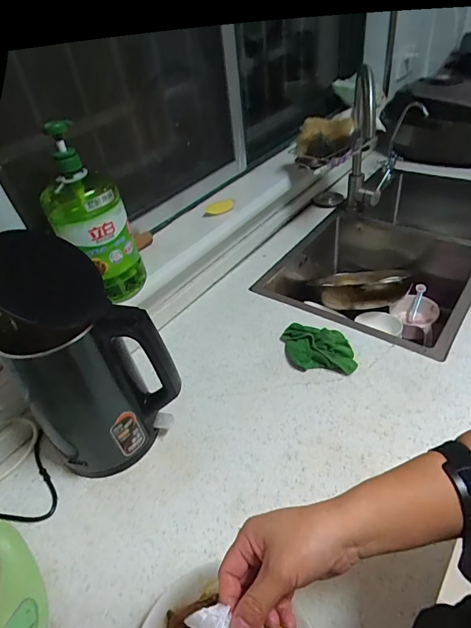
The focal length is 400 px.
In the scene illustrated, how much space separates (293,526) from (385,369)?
427 mm

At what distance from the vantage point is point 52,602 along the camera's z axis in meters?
0.463

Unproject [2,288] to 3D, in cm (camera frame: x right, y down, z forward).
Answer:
(-25.6, -2.8, 43.7)

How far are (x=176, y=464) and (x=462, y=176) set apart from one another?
971mm

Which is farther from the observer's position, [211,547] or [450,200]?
[450,200]

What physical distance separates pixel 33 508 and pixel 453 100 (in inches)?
45.45

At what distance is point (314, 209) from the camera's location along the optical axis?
40.82 inches

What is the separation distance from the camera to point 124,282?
654 mm

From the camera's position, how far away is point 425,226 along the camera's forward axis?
1.221 meters

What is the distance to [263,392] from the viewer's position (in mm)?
661

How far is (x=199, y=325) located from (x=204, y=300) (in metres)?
0.074

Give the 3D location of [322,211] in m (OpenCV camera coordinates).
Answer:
(0.225, -0.265, 1.030)

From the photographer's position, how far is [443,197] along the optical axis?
1.119 m

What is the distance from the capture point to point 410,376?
2.122ft

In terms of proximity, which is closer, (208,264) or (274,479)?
(274,479)

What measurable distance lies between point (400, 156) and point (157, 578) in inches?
42.99

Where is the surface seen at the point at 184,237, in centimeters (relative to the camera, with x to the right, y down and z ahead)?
(-10.1, -15.3, 79.7)

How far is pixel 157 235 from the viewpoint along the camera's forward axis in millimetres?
765

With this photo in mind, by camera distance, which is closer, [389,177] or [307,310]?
[307,310]

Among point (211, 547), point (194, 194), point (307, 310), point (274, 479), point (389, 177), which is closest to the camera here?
point (211, 547)

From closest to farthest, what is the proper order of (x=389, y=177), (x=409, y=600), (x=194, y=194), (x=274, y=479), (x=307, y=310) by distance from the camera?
(x=409, y=600)
(x=274, y=479)
(x=307, y=310)
(x=194, y=194)
(x=389, y=177)

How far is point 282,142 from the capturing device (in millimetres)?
973

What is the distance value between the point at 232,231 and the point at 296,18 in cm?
64.8
